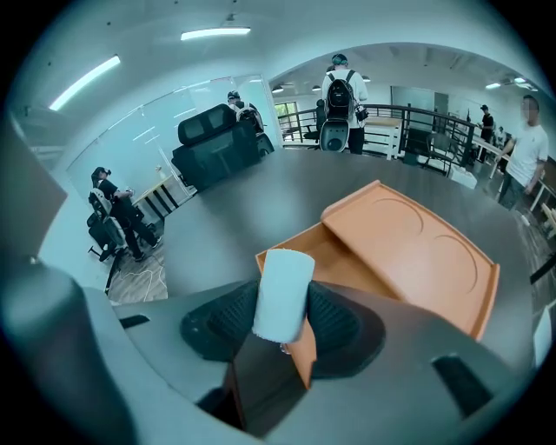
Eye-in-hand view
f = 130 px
[request] Find the distance between the tray at pixel (x=335, y=261) and the camera. [mm]
[reply] 204 millimeters
